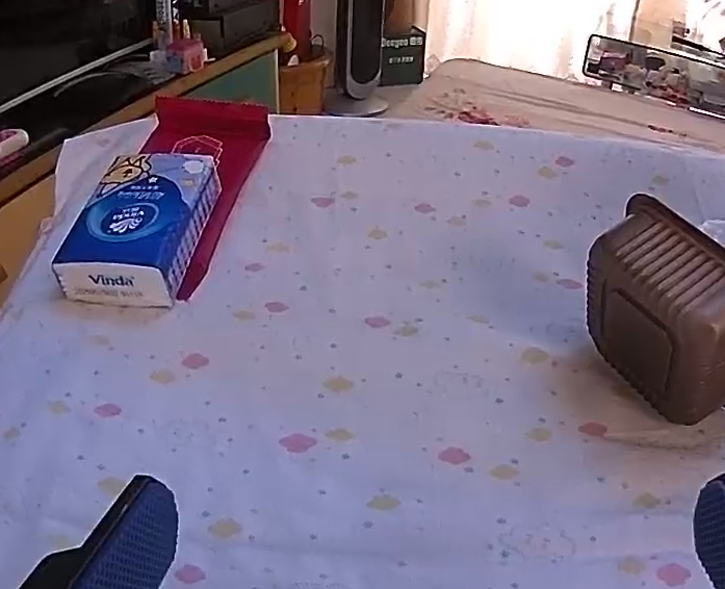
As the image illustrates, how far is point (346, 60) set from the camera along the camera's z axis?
2.282 metres

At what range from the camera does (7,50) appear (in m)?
1.331

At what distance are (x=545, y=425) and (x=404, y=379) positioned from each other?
5.2cm

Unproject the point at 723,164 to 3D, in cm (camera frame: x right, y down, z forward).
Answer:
(20.7, -7.7, 32.3)

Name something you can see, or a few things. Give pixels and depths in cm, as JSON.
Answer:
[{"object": "cloud-print cloth-covered table", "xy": [435, 479], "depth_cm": 18.8}]

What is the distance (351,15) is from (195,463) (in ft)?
7.371

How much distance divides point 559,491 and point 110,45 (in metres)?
1.823

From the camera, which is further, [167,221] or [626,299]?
[167,221]

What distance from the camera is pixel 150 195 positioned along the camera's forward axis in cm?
26.4

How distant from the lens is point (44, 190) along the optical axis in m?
1.235

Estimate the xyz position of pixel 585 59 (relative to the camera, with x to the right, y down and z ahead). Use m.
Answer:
(0.848, -0.923, 2.275)

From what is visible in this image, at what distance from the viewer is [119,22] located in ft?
5.363

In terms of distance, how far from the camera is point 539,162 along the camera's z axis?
32.3cm

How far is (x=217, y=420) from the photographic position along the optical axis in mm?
207

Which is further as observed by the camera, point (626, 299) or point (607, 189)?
point (607, 189)

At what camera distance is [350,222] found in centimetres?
30.0

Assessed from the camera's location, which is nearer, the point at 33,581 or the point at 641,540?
the point at 33,581

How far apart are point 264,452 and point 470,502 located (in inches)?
2.59
